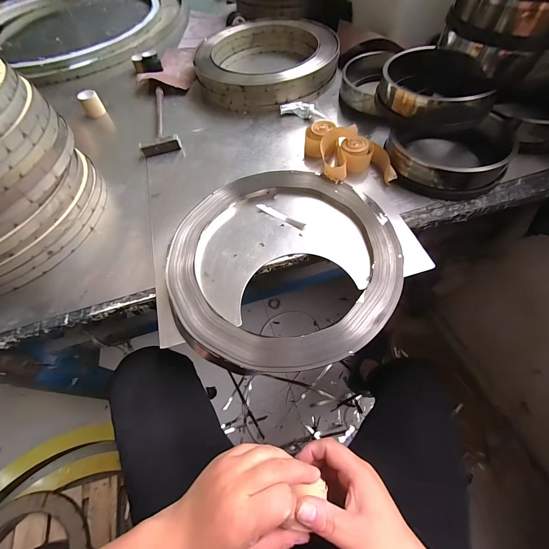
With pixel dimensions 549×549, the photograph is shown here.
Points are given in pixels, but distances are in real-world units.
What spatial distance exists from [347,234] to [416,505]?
1.358 ft

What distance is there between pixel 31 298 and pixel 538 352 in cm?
114.7

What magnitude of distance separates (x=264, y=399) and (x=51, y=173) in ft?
2.93

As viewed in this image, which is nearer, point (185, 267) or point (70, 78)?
point (185, 267)

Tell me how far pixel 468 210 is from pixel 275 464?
0.43m

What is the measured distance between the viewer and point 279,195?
1.431 feet

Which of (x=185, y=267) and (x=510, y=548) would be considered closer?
(x=185, y=267)

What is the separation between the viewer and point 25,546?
74.5 cm

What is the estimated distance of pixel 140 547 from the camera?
8.76 inches

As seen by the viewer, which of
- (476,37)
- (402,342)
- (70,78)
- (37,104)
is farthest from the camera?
(402,342)

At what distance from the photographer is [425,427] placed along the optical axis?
0.45m

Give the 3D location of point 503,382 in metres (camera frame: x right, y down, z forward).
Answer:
(0.723, 0.341, 0.857)

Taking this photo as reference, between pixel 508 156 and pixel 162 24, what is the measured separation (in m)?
1.00

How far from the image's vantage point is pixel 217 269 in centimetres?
37.9

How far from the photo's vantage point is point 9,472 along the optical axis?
781 mm

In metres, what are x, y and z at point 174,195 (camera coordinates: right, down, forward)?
(-0.168, -0.133, 0.456)

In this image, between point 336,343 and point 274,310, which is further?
point 274,310

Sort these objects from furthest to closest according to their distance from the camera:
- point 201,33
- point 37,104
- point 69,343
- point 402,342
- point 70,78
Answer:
point 402,342 → point 201,33 → point 70,78 → point 69,343 → point 37,104

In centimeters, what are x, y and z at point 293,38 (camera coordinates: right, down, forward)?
(4.7, -58.9, 67.9)

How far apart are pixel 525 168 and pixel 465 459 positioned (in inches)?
35.12

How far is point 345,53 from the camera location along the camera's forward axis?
0.60 meters

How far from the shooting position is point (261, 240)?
39.9 centimetres

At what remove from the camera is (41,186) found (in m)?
0.36
